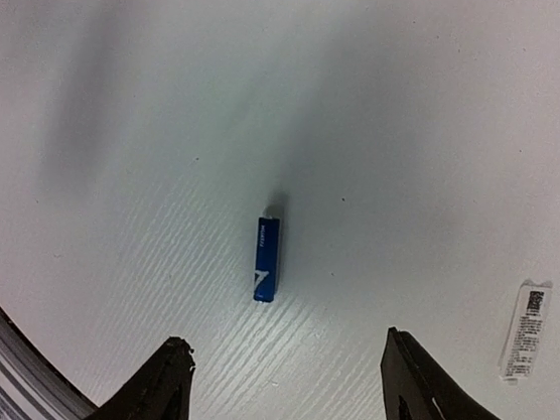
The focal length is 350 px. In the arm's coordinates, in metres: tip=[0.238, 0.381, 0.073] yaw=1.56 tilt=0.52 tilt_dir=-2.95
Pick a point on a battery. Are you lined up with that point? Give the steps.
Battery: at (266, 259)
Where the gripper would land: (304, 288)
Gap right in the image ≈ -0.017 m
Gap up in the image ≈ 0.017 m
Image right, in the arm's axes = (cos(yaw), sin(yaw)) = (cos(1.56), sin(1.56)) = (0.011, 1.000)
Image up, in the arm's axes = (-sin(yaw), cos(yaw)) = (-1.000, 0.011)
Move = gap right × image right + gap up × image up = -0.017 × (0.011, 1.000) + 0.017 × (-1.000, 0.011) = (-0.017, -0.017) m
New position = tip + move = (0.238, 0.381) + (-0.017, -0.017) = (0.221, 0.364) m
Distance to move = √((-0.017)² + (-0.017)²) = 0.024 m
Lined up (within 0.02 m)? 0.024 ≥ 0.02, so no
